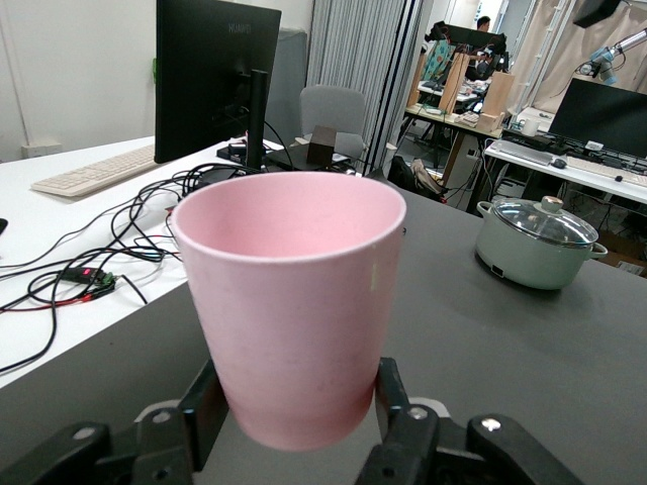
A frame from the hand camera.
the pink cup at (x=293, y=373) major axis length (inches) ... 3.9
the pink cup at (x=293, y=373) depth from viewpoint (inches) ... 4.4
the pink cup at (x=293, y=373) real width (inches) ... 2.3
